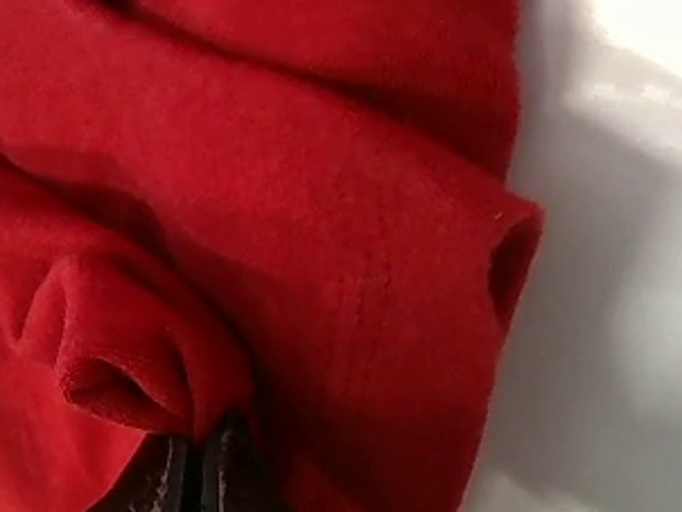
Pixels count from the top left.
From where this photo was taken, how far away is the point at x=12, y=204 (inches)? Its depth is about 7 in.
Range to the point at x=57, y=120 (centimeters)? Its depth is about 17 cm.
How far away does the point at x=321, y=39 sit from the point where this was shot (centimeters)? It's 12 cm away.
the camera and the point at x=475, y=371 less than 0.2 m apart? Yep
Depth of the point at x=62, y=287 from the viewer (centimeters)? Maybe 15 cm.
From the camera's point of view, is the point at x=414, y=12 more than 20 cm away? Nope
